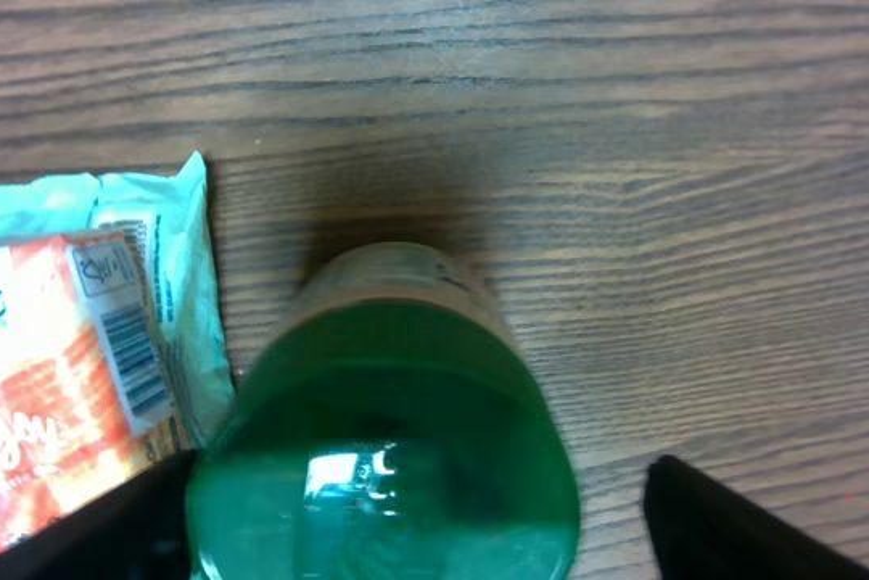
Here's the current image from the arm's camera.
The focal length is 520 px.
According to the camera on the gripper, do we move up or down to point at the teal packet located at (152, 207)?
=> Up.
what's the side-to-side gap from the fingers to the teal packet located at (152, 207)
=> 2.9in left.
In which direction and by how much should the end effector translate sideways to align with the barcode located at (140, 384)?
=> 2.7in left.
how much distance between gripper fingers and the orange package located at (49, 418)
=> Approximately 3.4in.
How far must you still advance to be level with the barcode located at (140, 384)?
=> Approximately 1.2in.
